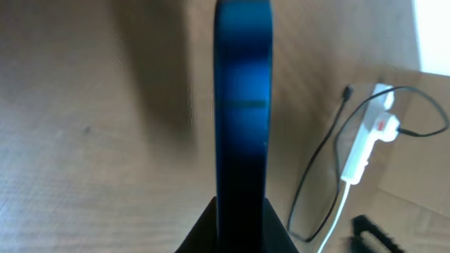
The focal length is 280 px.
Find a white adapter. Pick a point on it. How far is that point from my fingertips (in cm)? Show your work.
Where the fingertips would meet: at (240, 211), depth: about 9.5 cm
White adapter: at (380, 124), depth: about 51.0 cm
Ahead = object depth - fingertip depth = 51.0 - 9.5 = 41.5 cm
Right of the fingertips: about 25.5 cm
Down from the fingertips: about -1.3 cm
Distance = sqrt(ahead^2 + right^2 + down^2) = sqrt(41.5^2 + 25.5^2 + (-1.3)^2) = 48.7 cm
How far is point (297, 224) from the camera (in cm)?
44.7
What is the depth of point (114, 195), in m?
0.18
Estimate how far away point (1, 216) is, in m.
0.14
